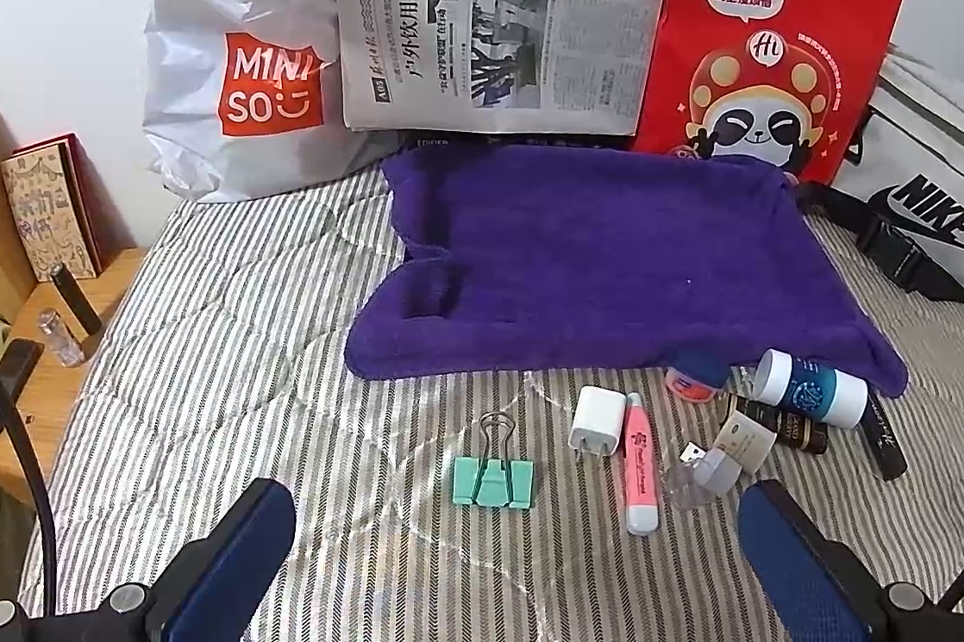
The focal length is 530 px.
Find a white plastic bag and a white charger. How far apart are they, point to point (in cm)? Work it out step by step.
White plastic bag: at (241, 105), depth ≈ 33.7 cm
White charger: at (601, 408), depth ≈ 28.6 cm
Offset in the image plane ≈ 33.3 cm
Depth offset = 33.7 − 28.6 = 5.1 cm
Distance = √(offset in the image plane² + depth offset²) = √(33.3² + 5.1²) = 33.7 cm
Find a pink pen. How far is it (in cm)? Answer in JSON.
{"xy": [639, 463], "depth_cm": 28.0}
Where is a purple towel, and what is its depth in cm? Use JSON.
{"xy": [543, 257], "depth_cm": 39.0}
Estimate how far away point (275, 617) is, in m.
0.22
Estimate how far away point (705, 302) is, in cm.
37.3
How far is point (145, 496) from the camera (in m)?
0.25
